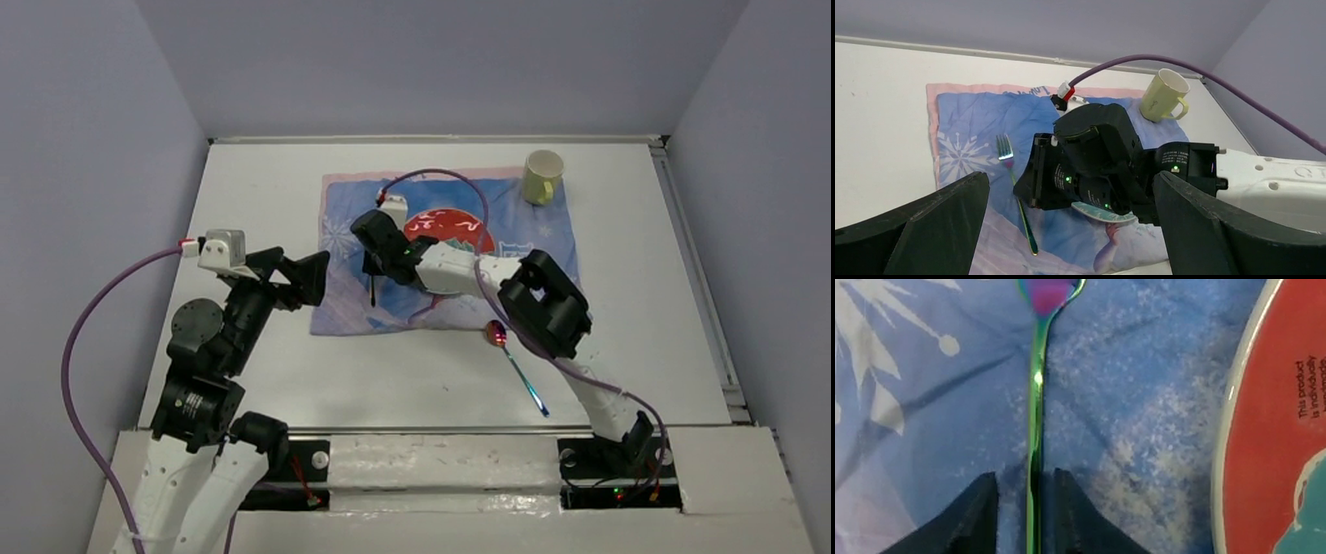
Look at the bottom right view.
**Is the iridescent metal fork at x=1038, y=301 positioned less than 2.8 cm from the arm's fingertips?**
nope

